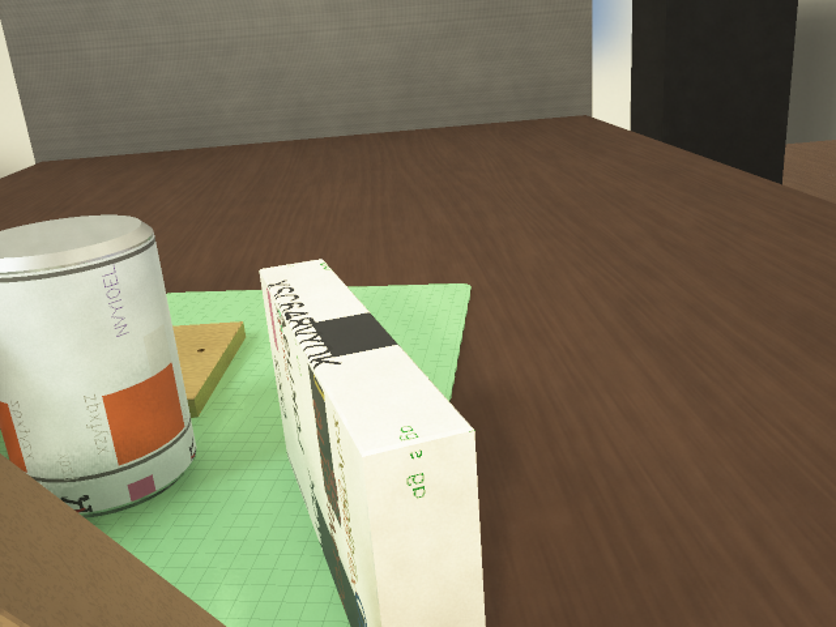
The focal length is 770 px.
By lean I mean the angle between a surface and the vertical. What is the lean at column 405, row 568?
0°
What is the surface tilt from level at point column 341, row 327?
0°
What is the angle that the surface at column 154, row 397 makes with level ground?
90°
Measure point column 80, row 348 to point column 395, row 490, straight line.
16.6 cm
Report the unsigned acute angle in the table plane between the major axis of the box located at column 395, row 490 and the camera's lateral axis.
71°
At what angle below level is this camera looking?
20°
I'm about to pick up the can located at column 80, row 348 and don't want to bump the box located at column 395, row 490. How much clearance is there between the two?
4.1 cm
